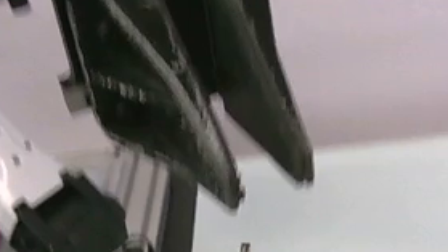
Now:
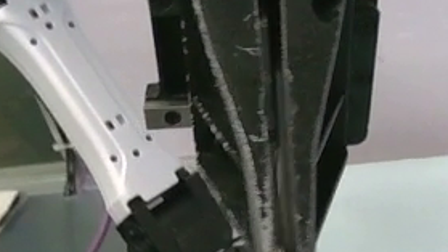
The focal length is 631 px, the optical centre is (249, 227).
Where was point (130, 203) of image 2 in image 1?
[16, 209]
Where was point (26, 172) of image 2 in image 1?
out of view
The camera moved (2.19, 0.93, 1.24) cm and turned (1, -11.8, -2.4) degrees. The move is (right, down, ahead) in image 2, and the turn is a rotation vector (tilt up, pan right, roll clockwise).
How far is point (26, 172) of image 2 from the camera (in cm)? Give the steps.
Same point in image 1: out of view, so can't triangulate
Depth ~ 94.8 cm
